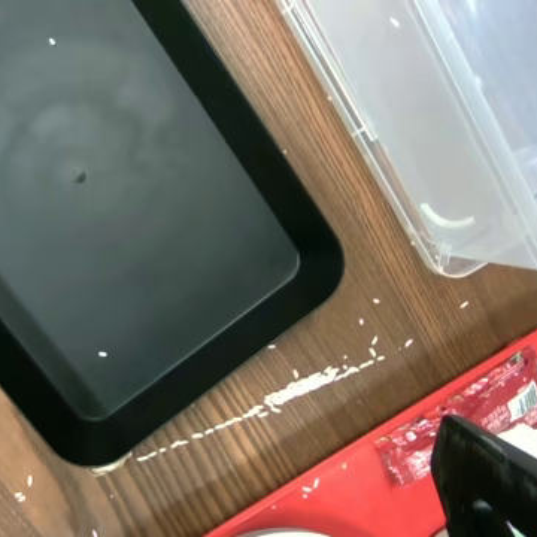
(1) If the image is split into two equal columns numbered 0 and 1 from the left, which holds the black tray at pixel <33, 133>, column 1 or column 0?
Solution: Column 0.
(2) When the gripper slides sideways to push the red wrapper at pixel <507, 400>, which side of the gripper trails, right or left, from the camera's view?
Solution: Left.
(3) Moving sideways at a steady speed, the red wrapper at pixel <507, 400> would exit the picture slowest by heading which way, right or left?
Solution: Left.
